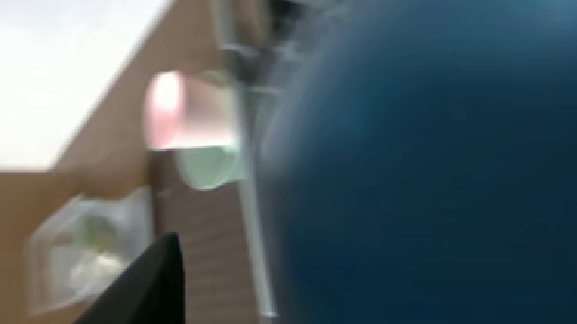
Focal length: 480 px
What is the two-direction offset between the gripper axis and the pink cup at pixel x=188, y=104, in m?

It's 0.064 m left and 0.124 m down in the gripper's frame.

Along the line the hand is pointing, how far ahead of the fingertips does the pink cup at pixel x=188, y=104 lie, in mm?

332 mm forward.

